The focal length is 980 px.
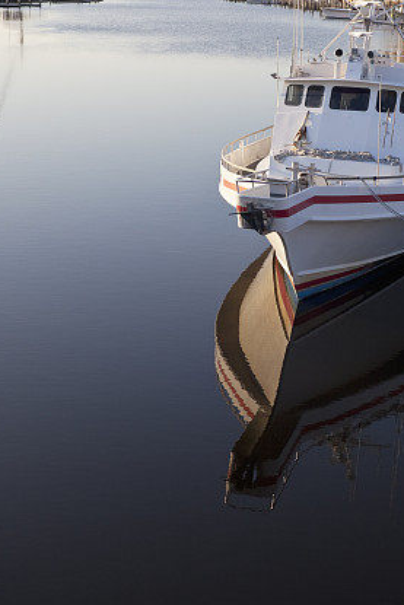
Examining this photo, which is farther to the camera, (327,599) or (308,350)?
(308,350)

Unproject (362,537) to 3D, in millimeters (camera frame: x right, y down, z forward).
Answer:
(2403, 3503, 14767)

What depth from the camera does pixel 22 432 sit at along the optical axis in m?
17.8

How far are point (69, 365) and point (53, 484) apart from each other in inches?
192

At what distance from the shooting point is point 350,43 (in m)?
27.6

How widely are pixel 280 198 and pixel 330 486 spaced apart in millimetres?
7593

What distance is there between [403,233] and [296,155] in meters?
3.56

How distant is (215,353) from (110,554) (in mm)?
8053

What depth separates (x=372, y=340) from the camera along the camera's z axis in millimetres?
23070

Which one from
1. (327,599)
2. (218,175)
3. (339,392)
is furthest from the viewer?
(218,175)

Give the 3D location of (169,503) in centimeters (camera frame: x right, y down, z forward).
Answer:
(-49, 313, 1554)

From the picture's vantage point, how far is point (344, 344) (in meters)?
22.7

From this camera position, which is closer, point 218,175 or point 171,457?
point 171,457

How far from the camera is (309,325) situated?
23.7m

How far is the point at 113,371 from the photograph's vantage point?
66.9 feet

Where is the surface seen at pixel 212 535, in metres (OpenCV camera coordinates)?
(0.16, 3.44, 14.74)

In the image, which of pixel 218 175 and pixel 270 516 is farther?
pixel 218 175

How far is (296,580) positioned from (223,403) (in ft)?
19.6

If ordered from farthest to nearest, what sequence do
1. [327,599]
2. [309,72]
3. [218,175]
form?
[218,175]
[309,72]
[327,599]

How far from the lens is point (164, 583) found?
44.4 feet

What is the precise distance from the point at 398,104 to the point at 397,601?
16684 millimetres

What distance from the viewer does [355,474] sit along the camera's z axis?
1674 cm

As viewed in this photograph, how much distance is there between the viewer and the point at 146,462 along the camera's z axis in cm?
1682
